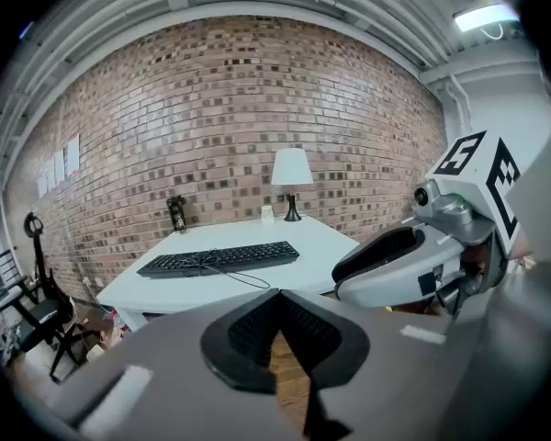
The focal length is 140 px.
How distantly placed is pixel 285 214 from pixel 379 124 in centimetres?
108.3

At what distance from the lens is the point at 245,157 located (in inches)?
28.97

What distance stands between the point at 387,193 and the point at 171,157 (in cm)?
160.9

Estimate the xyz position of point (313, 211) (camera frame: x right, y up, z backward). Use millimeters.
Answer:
(251, 58, -893)

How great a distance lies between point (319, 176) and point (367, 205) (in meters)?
0.49

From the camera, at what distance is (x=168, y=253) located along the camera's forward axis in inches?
17.78

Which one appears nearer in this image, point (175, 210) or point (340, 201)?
point (175, 210)

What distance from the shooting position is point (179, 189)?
2.303 feet

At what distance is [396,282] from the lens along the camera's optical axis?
66 millimetres

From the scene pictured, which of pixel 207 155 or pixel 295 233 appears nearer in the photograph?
pixel 295 233

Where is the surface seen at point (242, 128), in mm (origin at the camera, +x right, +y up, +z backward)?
(-184, 520, -690)

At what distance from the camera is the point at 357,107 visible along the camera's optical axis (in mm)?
770

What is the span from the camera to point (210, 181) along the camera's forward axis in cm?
72.9

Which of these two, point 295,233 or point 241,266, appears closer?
point 241,266

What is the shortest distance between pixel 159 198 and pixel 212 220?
1.181 feet

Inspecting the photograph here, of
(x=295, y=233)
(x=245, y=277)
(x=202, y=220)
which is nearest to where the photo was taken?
(x=245, y=277)

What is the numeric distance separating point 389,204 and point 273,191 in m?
1.05

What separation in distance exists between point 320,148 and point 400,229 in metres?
0.85

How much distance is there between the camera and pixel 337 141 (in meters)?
0.81

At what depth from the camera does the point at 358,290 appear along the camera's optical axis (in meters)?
0.08

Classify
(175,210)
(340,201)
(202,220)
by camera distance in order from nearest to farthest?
(175,210), (202,220), (340,201)

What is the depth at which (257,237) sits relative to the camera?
0.56m

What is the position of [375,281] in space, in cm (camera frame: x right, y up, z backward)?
(6.6, -4.1, -7.6)
